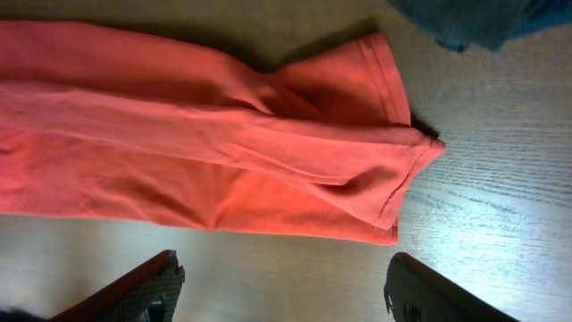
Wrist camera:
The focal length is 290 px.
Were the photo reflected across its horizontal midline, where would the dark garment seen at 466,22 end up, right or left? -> right
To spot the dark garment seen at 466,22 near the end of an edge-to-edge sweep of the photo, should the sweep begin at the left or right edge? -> left
